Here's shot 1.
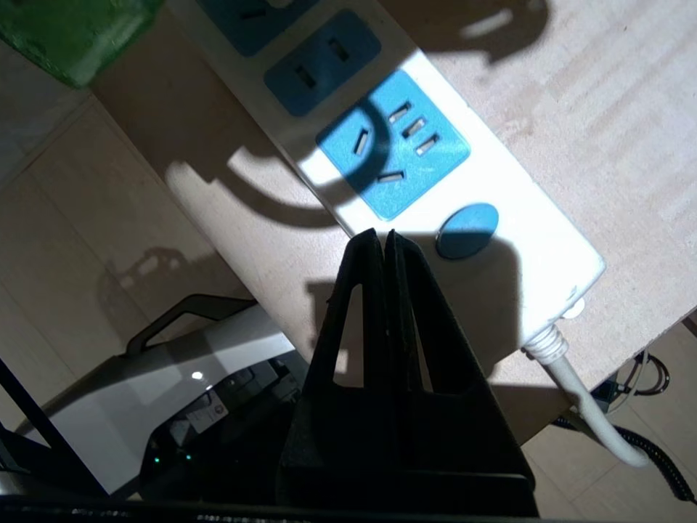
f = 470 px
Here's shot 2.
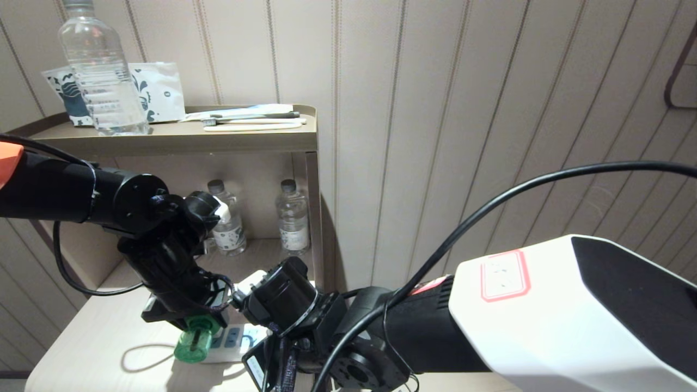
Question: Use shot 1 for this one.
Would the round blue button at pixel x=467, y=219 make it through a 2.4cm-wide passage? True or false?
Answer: true

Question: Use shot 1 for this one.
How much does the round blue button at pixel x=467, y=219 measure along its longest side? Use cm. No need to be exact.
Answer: ~2cm

